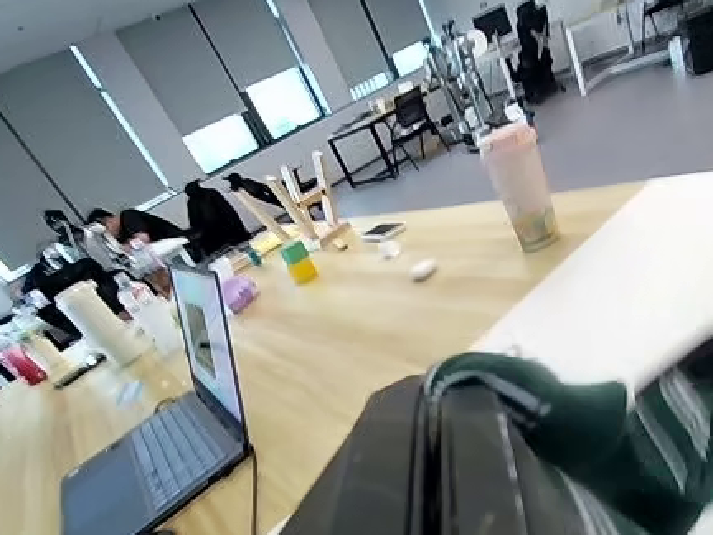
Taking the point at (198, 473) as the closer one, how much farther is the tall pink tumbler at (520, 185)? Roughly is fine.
Estimated 10 centimeters.
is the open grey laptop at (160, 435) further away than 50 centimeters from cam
Yes
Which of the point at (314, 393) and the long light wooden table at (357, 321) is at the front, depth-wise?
The point at (314, 393), by the look of it.
